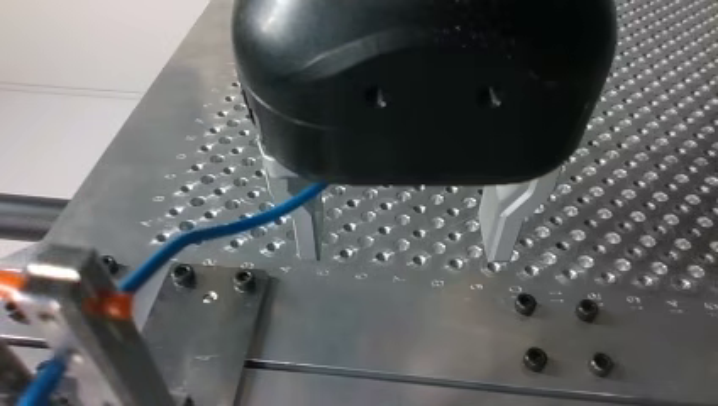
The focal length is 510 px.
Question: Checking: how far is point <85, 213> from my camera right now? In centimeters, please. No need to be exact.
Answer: ~29 centimeters.

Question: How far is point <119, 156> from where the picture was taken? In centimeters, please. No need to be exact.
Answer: ~33 centimeters.

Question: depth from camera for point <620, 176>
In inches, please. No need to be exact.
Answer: ~13 inches.

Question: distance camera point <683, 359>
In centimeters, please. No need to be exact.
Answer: ~24 centimeters.

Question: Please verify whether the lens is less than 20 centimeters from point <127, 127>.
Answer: No.

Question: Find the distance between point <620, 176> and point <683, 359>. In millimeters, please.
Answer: ~138 millimeters.

